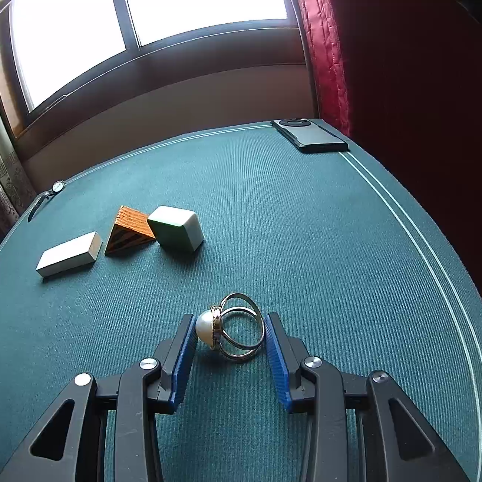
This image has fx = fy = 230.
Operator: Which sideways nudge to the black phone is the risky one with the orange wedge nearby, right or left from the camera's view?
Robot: Left
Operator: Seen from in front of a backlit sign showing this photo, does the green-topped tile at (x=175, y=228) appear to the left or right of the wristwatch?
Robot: Right
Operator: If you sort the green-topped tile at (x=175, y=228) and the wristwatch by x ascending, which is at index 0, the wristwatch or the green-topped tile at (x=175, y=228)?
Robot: The wristwatch
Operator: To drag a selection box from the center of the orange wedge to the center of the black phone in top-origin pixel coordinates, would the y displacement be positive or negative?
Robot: Negative
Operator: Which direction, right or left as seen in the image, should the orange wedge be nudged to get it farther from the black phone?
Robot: Left
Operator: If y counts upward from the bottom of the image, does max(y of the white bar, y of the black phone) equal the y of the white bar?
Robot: No
